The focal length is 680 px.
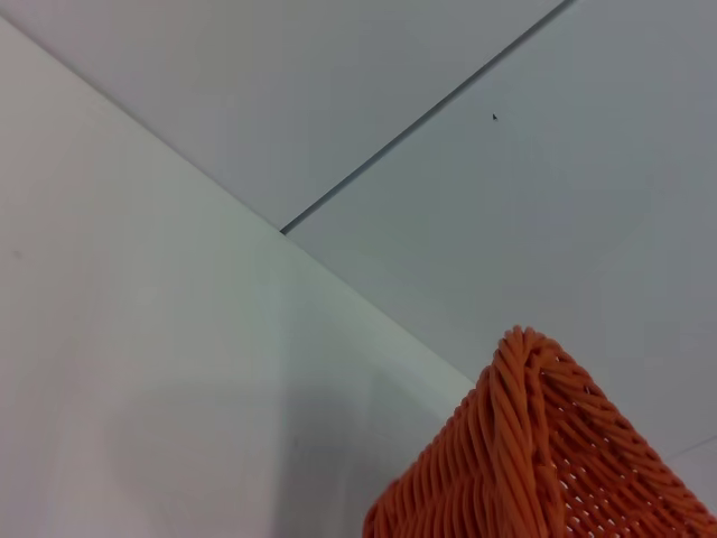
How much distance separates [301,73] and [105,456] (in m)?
0.207

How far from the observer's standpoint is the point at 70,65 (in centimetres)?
35.7

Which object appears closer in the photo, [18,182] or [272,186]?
[18,182]

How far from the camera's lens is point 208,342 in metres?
0.323

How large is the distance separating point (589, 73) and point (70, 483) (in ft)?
0.946

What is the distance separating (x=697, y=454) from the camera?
0.555 meters

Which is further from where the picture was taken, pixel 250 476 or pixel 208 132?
pixel 208 132

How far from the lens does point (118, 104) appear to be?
0.371 m

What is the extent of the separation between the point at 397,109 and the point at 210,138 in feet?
0.347

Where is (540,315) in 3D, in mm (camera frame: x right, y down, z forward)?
(127, 29, 460)

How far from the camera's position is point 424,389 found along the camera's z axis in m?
0.456

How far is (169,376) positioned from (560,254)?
0.248 metres

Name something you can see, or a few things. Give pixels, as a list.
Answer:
- basket (538, 460)

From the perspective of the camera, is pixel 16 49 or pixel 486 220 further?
pixel 486 220

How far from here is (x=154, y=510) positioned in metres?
0.251

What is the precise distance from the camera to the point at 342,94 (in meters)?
0.356

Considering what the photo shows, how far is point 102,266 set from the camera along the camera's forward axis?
29.8 cm

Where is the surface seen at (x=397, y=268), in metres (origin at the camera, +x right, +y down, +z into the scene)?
(0.030, -0.002, 0.440)
